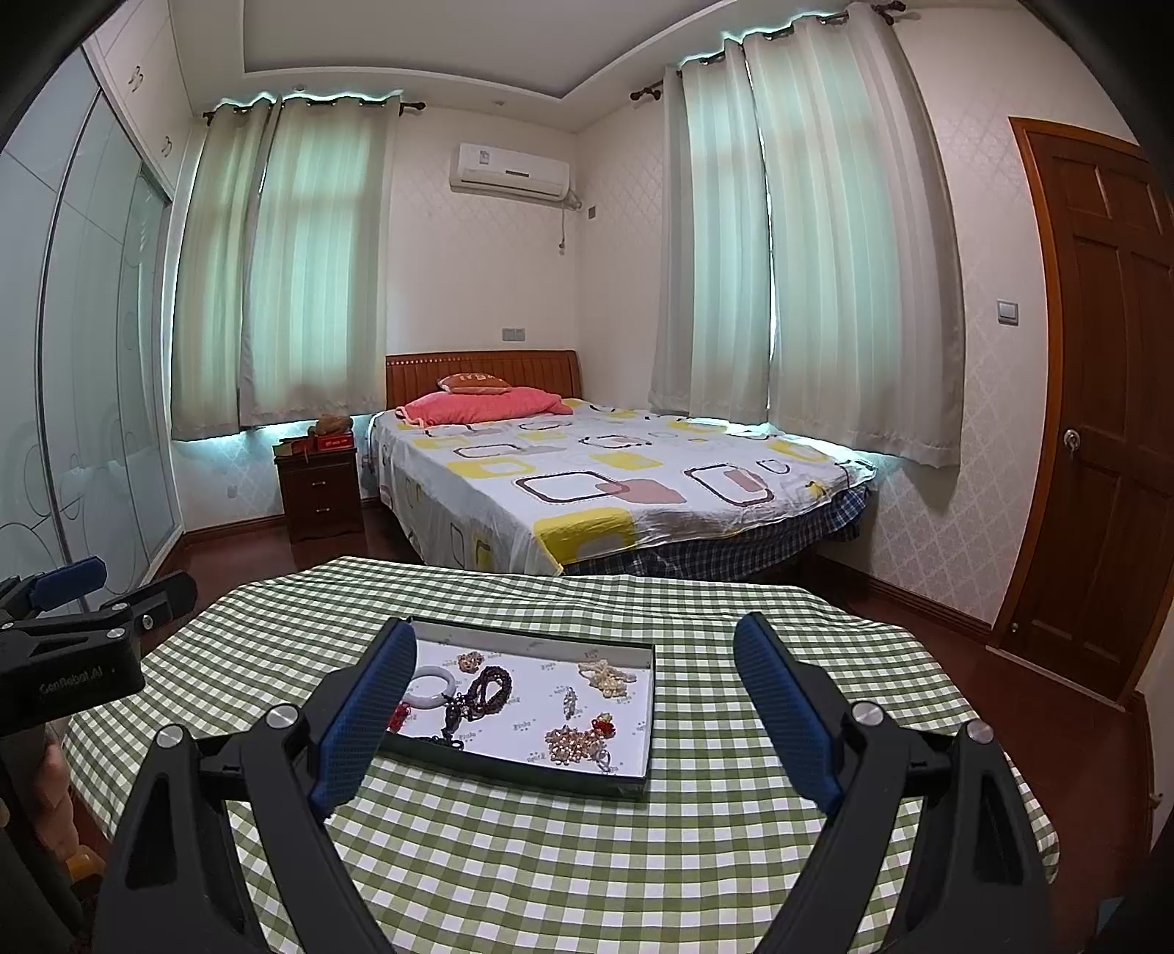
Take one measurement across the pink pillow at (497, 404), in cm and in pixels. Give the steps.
Real span ≈ 94.5 cm
Endpoints: (396, 411), (561, 400)
Span in the image = √((561 − 396)² + (411 − 400)²) = 165 px
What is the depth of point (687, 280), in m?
2.08
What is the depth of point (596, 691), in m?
0.49
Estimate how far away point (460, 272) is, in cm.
259.4
